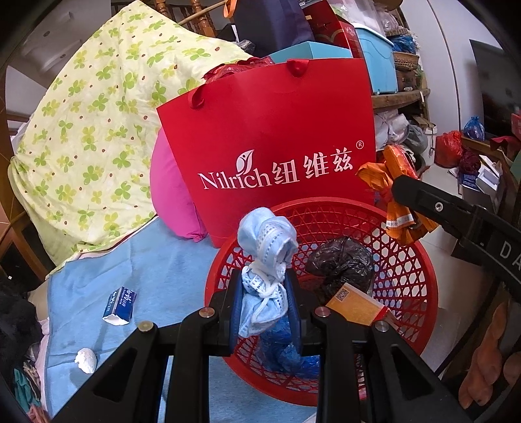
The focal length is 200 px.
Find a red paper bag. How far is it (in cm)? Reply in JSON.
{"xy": [272, 135], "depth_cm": 24.3}
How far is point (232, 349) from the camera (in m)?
0.069
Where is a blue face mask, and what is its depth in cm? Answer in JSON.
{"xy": [266, 235], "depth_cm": 10.4}
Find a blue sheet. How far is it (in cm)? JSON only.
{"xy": [163, 267], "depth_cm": 44.7}
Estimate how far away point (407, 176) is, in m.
0.095
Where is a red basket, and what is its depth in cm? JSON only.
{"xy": [406, 285], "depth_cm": 17.8}
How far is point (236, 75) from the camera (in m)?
0.191
